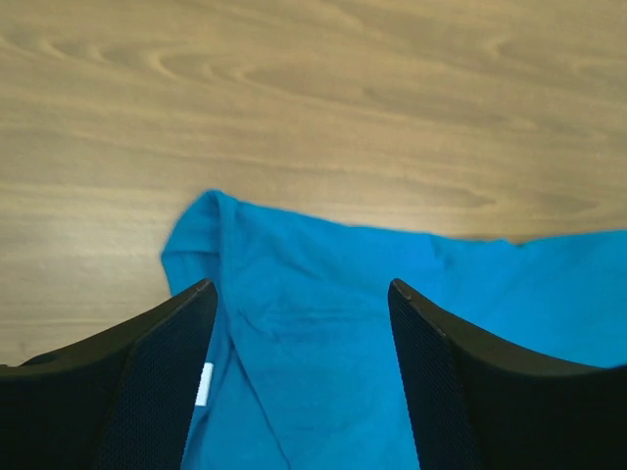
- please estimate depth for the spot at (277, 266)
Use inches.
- 10.3 inches
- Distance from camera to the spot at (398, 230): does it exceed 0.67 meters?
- no
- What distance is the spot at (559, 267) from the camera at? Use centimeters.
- 35.5 centimeters
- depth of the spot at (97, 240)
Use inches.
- 9.2 inches
